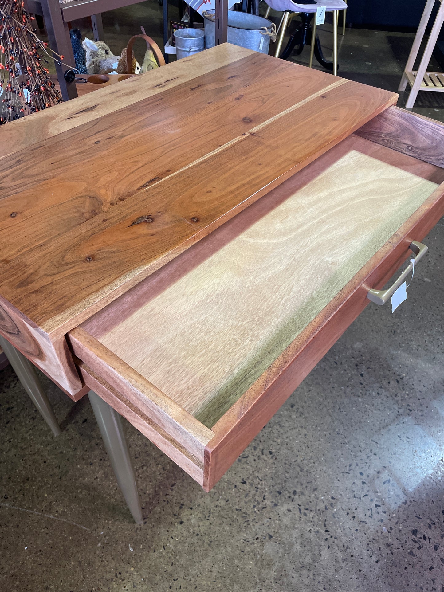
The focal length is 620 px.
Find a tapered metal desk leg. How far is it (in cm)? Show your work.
Position in the image: (116, 451)
Edge pixels: (91, 390), (141, 522)
Size in the image = √((141 - 91)² + (522 - 390)²) = 141 px
Real size ≈ 32.0 cm
Depth = focal length · real size / size in the image = 620 · 32.0 / 141 = 140.7 cm
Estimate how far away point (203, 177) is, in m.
1.376
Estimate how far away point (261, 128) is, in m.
1.493
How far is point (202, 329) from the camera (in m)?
1.289
